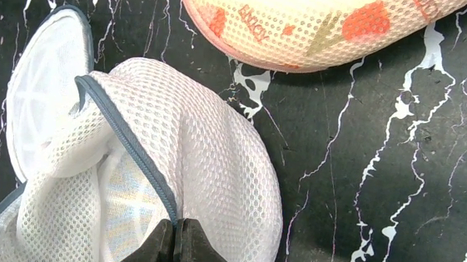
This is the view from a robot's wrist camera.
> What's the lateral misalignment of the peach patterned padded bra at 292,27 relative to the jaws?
58mm right
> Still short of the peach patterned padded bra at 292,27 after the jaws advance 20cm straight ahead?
no
